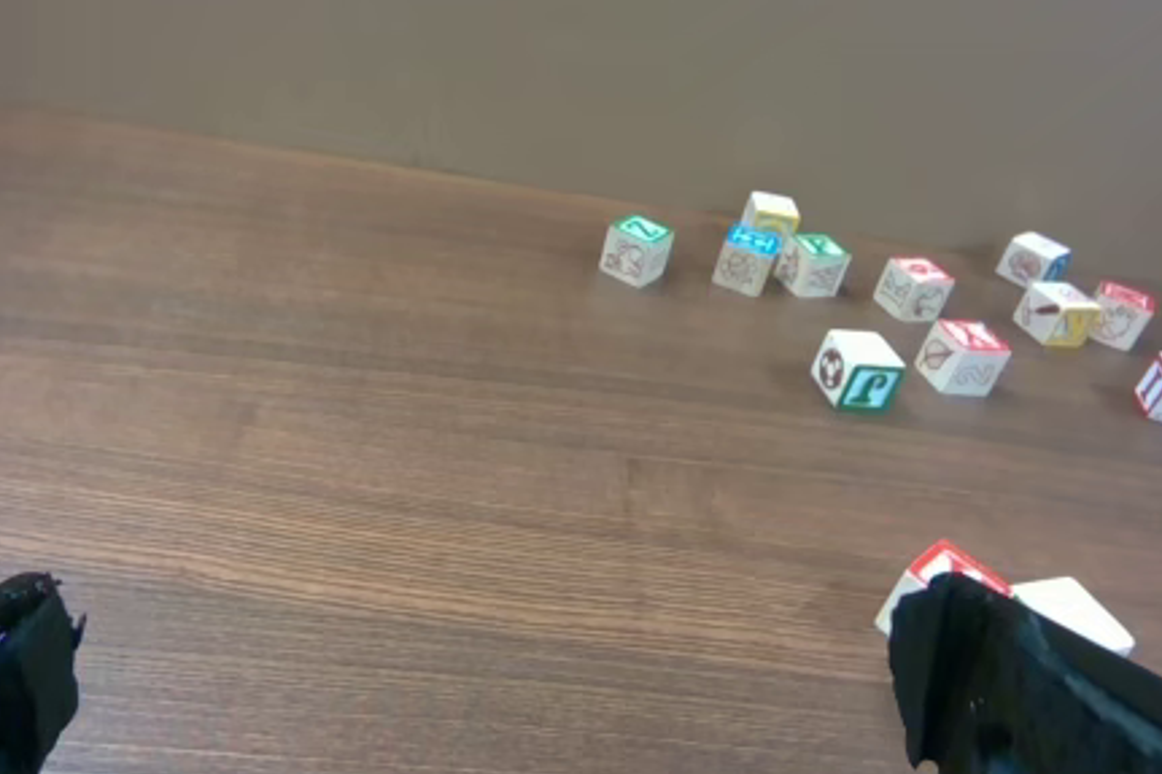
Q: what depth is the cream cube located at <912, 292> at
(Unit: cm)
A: 53.4 centimeters
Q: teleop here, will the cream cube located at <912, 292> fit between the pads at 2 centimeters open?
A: No
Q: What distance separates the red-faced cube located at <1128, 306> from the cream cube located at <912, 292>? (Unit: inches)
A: 5.6 inches
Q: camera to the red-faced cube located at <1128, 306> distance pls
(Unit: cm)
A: 54.4 centimeters
